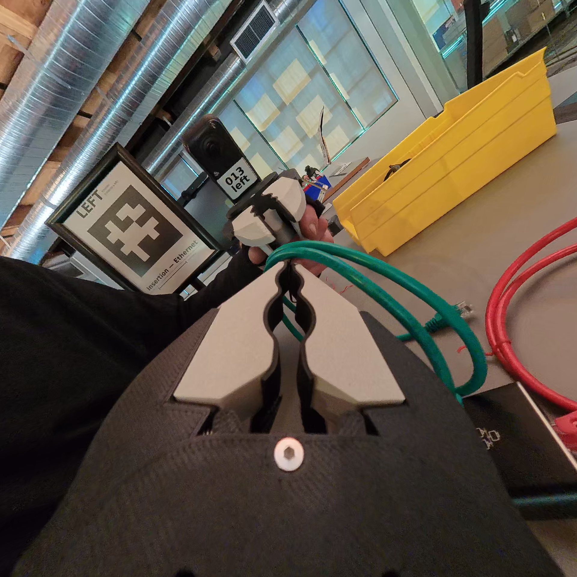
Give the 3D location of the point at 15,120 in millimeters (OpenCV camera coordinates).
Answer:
(-2383, -1461, 2111)

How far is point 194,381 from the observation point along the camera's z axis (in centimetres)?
6.8

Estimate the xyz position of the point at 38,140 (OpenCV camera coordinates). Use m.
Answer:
(-2.401, -1.418, 2.323)

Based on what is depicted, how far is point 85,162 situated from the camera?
9.741ft

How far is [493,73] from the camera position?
12.265 feet

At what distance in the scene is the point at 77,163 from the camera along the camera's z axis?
115.93 inches

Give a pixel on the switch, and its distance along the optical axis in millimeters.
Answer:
(505, 443), 117 millimeters

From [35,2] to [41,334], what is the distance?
141.56 inches

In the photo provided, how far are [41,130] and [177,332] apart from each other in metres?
3.21

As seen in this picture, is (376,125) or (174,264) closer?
(174,264)

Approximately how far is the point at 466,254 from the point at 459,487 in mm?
294

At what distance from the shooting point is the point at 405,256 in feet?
1.18

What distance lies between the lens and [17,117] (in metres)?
2.10

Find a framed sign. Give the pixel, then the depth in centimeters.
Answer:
(134,227), 56.4 centimeters

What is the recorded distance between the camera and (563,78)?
0.44m

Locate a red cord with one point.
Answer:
(499, 312)

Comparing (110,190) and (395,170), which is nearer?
(395,170)

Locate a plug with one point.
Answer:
[566, 427]

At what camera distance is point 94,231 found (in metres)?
0.56

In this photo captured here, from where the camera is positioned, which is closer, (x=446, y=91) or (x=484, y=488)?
(x=484, y=488)

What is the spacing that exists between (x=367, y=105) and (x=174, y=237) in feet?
17.20
